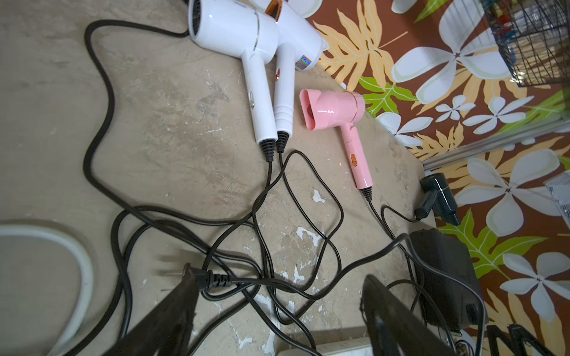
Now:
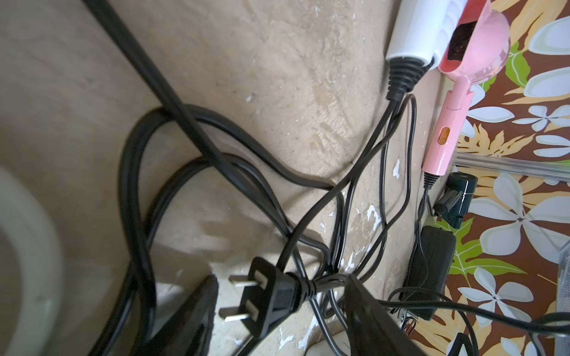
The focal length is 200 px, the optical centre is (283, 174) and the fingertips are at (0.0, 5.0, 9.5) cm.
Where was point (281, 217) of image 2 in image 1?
[203, 245]
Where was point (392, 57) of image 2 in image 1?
[258, 142]
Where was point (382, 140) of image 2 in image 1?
[271, 184]
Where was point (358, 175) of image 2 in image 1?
[260, 209]
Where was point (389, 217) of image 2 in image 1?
[329, 233]
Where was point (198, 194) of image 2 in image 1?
[149, 241]
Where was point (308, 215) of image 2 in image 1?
[218, 239]
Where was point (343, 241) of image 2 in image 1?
[270, 255]
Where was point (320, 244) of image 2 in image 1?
[247, 259]
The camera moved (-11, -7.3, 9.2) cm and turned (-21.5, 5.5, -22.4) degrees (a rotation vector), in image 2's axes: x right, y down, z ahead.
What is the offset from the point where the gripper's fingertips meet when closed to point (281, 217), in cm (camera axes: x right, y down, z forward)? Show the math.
Match in image 1: (203, 245)
Lens distortion: small
With the camera's turn undone = (203, 245) rotated by (21.5, -5.5, 22.4) degrees = (176, 131)
Disparity in x = 176 - 281 = -105 px
Pixels from centre = 176 - 283 = -107 px
Depth = (focal length * move right - pixels from centre * move ahead) / disparity = (200 * (-11) - (-107) * 9.2) / (-105) = (-2200 - (-984.4)) / (-105) = -1215.6 / (-105) = 11.6 cm
Right of the camera: about -0.1 cm
Down from the camera: about 2.3 cm
Offset = (right, down, depth) - fingertips = (-0.1, 2.3, 11.6) - (0.0, 5.0, 9.5) = (-0.1, -2.7, 2.1) cm
Between the fingers? no
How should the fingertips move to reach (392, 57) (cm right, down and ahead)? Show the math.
Match in image 1: (258, 142)
Lens distortion: small
With the camera's turn undone = (258, 142) rotated by (21.5, -5.5, 22.4) degrees = (266, 43)
Disparity in x = 266 - 392 = -126 px
Pixels from centre = 266 - 283 = -17 px
Depth = (focal length * move right - pixels from centre * move ahead) / disparity = (200 * (-11) - (-17) * 9.2) / (-126) = (-2200 - (-156.4)) / (-126) = -2043.6 / (-126) = 16.2 cm
Right of the camera: about 8.9 cm
Down from the camera: about -8.9 cm
Offset = (right, down, depth) - fingertips = (8.9, -8.9, 16.2) - (0.0, 5.0, 9.5) = (8.9, -13.9, 6.7) cm
Between the fingers? no
